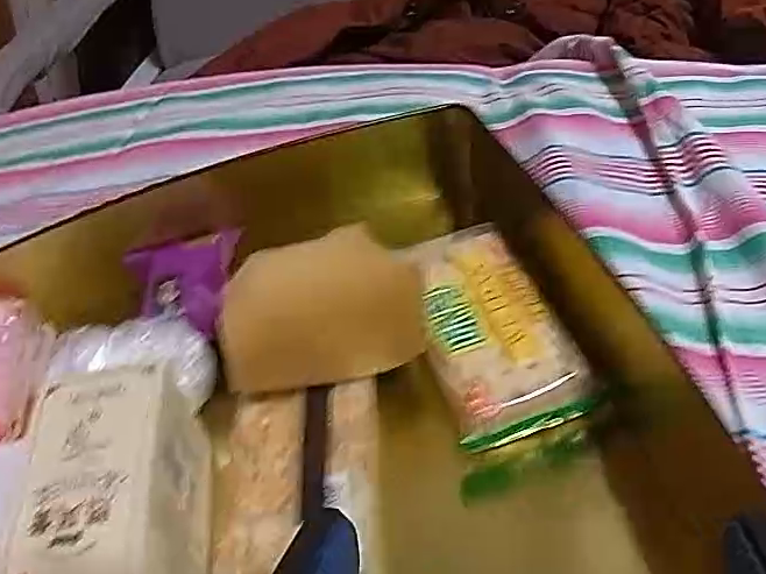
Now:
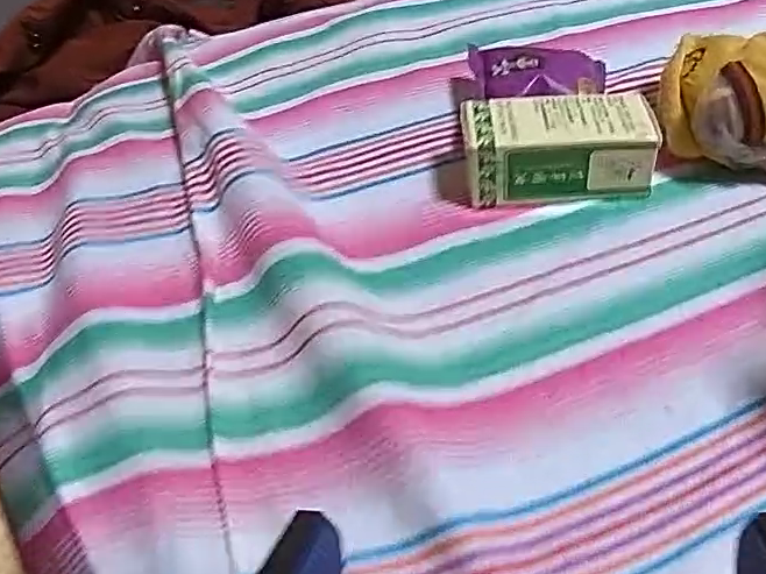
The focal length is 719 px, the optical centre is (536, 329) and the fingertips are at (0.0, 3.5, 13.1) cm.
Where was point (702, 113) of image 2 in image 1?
out of view
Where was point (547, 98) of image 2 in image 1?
out of view
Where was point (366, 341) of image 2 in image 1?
out of view
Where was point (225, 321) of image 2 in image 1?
[715, 264]
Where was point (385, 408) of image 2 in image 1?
out of view
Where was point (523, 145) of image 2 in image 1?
out of view
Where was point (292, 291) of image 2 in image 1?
out of view
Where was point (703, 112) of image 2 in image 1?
out of view
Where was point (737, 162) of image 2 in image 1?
out of view
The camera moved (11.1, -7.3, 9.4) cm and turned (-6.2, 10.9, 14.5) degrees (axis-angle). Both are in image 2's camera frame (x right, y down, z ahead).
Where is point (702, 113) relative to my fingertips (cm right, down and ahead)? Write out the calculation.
Match in image 1: out of view, so can't triangulate
Estimated depth ≈ 26.5 cm
Right of the camera ≈ 6.5 cm
Down from the camera ≈ -8.4 cm
From the fingertips = (right, down, depth) − fingertips = (6.5, -8.4, 26.5) − (0.0, 3.5, 13.1) = (6.5, -11.9, 13.4) cm
Would the fingertips close on that exact spot? no
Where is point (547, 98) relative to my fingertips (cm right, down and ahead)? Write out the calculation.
Match in image 1: out of view, so can't triangulate
Estimated depth ≈ 26.7 cm
Right of the camera ≈ 0.4 cm
Down from the camera ≈ -8.9 cm
From the fingertips = (right, down, depth) − fingertips = (0.4, -8.9, 26.7) − (0.0, 3.5, 13.1) = (0.4, -12.4, 13.6) cm
Would the fingertips close on that exact spot? no
